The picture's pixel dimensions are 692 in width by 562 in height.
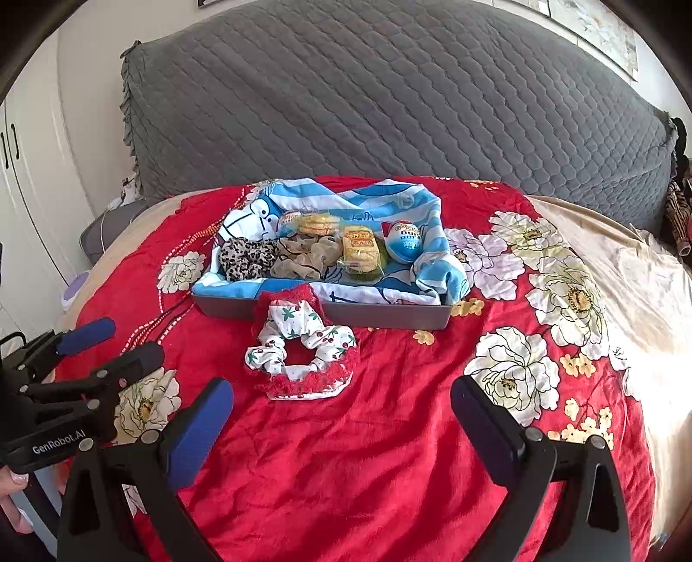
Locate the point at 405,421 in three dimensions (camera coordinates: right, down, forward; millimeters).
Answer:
(51, 99, 201)

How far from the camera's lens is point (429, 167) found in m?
0.579

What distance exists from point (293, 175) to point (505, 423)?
689mm

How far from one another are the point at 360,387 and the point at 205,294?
207 mm

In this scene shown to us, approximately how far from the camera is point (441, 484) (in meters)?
0.161

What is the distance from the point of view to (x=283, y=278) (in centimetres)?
28.1

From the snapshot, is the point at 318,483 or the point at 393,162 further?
the point at 393,162

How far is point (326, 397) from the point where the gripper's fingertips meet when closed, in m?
0.109

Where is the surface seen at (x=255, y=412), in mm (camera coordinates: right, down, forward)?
(-81, 101, 218)

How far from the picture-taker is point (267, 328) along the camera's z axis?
258 millimetres

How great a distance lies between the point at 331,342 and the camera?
0.246 m

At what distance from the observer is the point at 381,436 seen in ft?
0.639

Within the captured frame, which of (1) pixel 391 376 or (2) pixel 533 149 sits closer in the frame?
(1) pixel 391 376

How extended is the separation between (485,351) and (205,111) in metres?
0.798

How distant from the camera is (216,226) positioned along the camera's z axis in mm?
448

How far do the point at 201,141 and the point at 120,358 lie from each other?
701mm

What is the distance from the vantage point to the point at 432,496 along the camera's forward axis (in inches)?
6.14

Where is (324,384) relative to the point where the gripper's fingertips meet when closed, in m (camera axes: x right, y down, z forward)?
(-0.018, 0.033, 0.088)

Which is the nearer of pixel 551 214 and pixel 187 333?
pixel 187 333

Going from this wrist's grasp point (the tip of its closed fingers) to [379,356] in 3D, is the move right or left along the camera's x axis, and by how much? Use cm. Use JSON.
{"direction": "right", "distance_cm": 3.2}

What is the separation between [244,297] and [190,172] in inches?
23.47

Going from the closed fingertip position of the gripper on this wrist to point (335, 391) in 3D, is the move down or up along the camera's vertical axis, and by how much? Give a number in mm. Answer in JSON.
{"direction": "down", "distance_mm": 41}

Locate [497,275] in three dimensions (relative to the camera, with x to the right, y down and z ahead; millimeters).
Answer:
(197, -34, 300)

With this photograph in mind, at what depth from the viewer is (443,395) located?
8.28 inches

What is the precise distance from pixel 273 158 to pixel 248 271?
44.6 cm

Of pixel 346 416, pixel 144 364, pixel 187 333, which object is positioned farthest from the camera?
pixel 187 333

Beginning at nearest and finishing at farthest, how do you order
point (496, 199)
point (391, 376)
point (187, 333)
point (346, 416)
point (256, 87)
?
point (346, 416)
point (391, 376)
point (187, 333)
point (496, 199)
point (256, 87)
